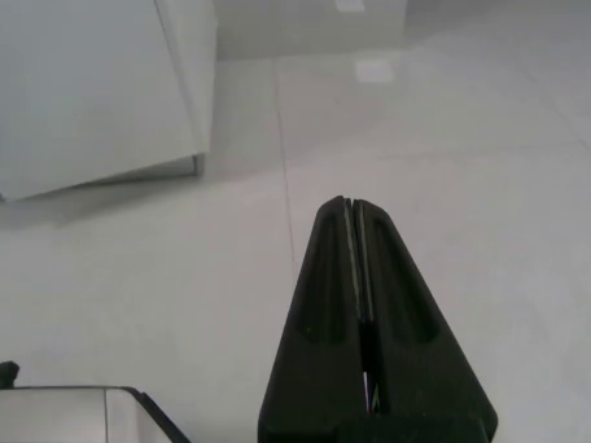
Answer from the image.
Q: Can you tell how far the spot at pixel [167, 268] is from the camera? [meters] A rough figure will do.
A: Approx. 0.85 meters
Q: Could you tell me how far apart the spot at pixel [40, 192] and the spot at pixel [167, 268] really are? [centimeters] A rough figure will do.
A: Approx. 36 centimeters
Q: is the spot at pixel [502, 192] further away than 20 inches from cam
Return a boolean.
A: True
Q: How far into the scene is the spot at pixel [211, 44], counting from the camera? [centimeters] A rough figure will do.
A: Approx. 110 centimeters
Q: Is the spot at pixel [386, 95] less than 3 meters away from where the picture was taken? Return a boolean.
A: True
